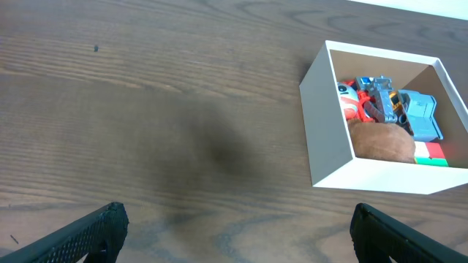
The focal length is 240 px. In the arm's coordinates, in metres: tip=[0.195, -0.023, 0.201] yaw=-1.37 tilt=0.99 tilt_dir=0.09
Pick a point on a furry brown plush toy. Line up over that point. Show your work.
Furry brown plush toy: at (382, 141)
Spot straight below the gripper: (204, 250)
Offset right in the picture ≈ 0.200 m
Offset up in the picture ≈ 0.114 m
Picture right, in the arm's axes = (cos(yaw), sin(yaw)) = (cos(-1.37), sin(-1.37)) = (0.199, -0.980)
Picture up, in the arm's axes = (-sin(yaw), cos(yaw)) = (0.980, 0.199)
Move = offset right * picture right + offset up * picture up = 0.200 * (0.199, -0.980) + 0.114 * (0.980, 0.199) = (0.152, -0.173) m
New position = tip + move = (0.195, -0.023) + (0.152, -0.173) = (0.347, -0.196) m
Distance to move = sqrt(0.152^2 + (-0.173)^2) = 0.230 m
Lined up to begin with (within 0.02 m)? 0.230 >= 0.02, so no
